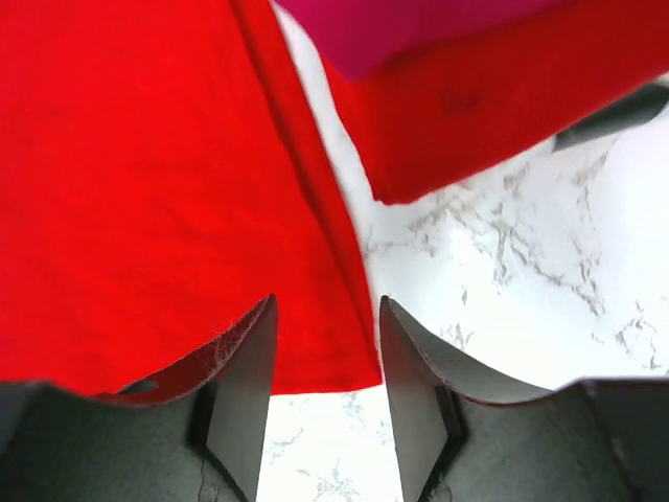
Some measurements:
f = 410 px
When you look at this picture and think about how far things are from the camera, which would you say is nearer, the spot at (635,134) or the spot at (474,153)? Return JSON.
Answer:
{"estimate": "spot at (474,153)"}
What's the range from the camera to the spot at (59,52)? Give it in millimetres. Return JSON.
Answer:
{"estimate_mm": 201}
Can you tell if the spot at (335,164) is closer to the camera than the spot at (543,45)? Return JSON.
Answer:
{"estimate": false}
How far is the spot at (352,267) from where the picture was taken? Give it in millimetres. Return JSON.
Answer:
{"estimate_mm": 183}
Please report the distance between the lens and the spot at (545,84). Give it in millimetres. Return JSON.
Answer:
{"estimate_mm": 78}
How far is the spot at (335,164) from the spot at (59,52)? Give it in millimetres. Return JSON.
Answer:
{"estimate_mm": 151}
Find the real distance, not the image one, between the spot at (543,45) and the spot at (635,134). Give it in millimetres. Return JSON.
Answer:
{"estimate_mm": 118}
